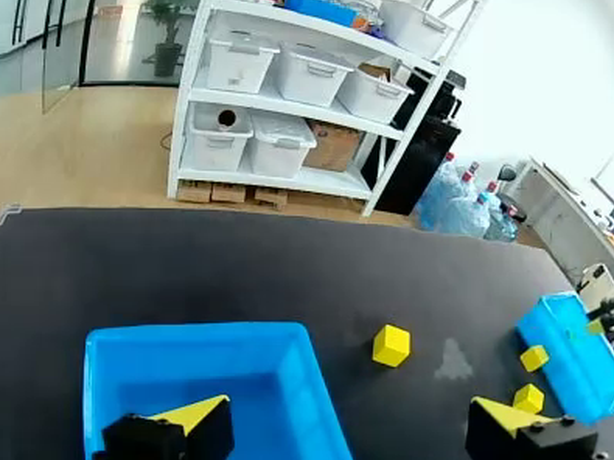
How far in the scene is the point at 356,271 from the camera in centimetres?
42.6

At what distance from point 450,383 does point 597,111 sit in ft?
11.91

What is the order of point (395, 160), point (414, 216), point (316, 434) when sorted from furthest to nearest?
point (414, 216)
point (395, 160)
point (316, 434)

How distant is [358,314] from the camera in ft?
1.21

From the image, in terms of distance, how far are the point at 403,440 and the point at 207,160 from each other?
4.773 ft

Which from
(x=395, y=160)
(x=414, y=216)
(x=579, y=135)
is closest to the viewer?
(x=395, y=160)

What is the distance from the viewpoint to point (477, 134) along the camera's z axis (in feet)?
7.65

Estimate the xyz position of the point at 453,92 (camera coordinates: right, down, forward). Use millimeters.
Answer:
(788, -815, 1616)

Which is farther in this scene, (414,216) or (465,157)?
(465,157)

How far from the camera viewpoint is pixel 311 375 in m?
0.22

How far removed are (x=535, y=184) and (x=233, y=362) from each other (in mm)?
3612

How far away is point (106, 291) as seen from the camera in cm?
28.9

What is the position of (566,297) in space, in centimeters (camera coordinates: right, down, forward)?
(47.4, 10.7, 45.4)

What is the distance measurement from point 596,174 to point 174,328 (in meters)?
4.34

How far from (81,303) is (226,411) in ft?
0.85

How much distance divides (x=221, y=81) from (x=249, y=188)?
0.63m

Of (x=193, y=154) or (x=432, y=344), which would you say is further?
(x=193, y=154)

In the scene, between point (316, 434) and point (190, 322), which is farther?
point (190, 322)

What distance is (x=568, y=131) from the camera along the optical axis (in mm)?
2353

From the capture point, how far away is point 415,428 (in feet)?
0.89

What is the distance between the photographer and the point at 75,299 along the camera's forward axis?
268 mm

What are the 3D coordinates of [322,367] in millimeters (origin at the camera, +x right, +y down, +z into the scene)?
(13, 134, 300)

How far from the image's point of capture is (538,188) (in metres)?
2.80
